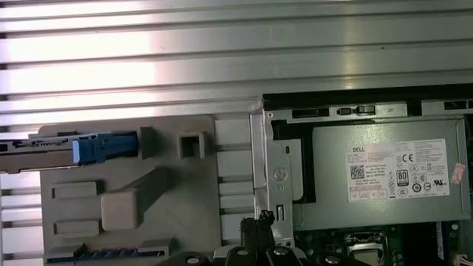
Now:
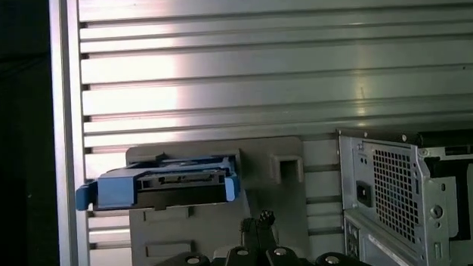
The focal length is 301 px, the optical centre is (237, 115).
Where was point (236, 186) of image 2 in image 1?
[82, 149]
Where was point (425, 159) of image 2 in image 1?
[272, 122]
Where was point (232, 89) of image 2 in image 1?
[146, 68]
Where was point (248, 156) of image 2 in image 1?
[159, 134]
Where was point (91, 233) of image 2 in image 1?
[4, 212]
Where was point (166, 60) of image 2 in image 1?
[82, 40]
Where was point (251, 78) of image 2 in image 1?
[165, 58]
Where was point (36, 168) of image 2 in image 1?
hidden
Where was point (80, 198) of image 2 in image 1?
out of view
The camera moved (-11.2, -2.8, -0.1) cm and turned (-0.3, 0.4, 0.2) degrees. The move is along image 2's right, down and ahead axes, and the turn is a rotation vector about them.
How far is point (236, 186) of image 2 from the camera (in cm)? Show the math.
In image 1: (82, 149)
Lens distortion: small
Corrected for the turn = (82, 149) rotated by (0.3, -0.4, -0.2) degrees = (80, 148)
Parallax in x = 80 - 236 = -156 px
Pixels from centre = 80 - 237 = -157 px
Depth = (focal length * move right - pixels from centre * move ahead) / parallax = (301 * (-11.2) - (-157) * (-0.1)) / (-156) = (-3371.2 - 15.7) / (-156) = -3386.9 / (-156) = 21.7 cm
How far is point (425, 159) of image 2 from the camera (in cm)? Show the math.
In image 1: (272, 122)
Lens distortion: small
Corrected for the turn = (272, 122) rotated by (0.3, -0.4, -0.2) degrees = (270, 120)
Parallax in x = 270 - 425 = -155 px
Pixels from centre = 270 - 237 = 33 px
Depth = (focal length * move right - pixels from centre * move ahead) / parallax = (301 * (-11.2) - 33 * (-0.1)) / (-155) = (-3371.2 - (-3.3)) / (-155) = -3367.9 / (-155) = 21.7 cm
